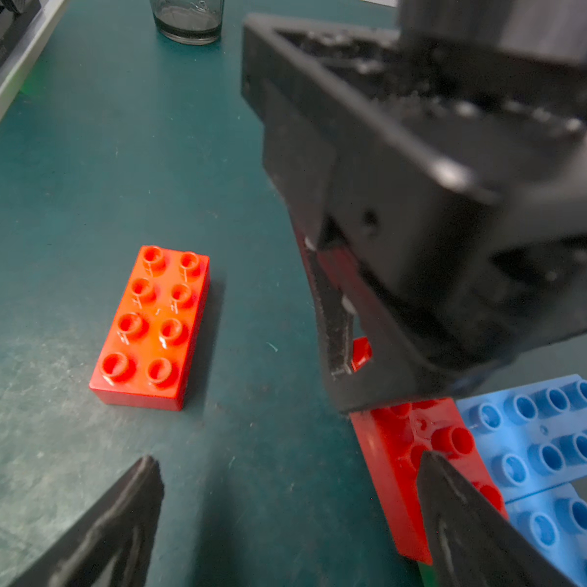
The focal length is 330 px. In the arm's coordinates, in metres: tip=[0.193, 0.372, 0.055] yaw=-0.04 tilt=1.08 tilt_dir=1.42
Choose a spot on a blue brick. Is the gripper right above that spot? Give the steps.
Blue brick: pixel (546, 437)
Going straight down, the gripper lands at: (254, 495)
Error right in the picture ≈ 0.111 m
Error up in the picture ≈ 0.018 m
Picture right, in the arm's axes = (cos(yaw), sin(yaw)) = (cos(-0.04), sin(-0.04)) = (0.999, -0.040)
Picture up, in the arm's axes = (-sin(yaw), cos(yaw)) = (0.040, 0.999)
Move = error right × picture right + error up × picture up = 0.111 × (0.999, -0.040) + 0.018 × (0.040, 0.999) = (0.112, 0.014) m
New position = tip + move = (0.193, 0.372) + (0.112, 0.014) = (0.305, 0.386) m
Distance to move = √(0.112² + 0.014²) = 0.113 m
Lined up (within 0.02 m)? 0.113 ≥ 0.02, so no
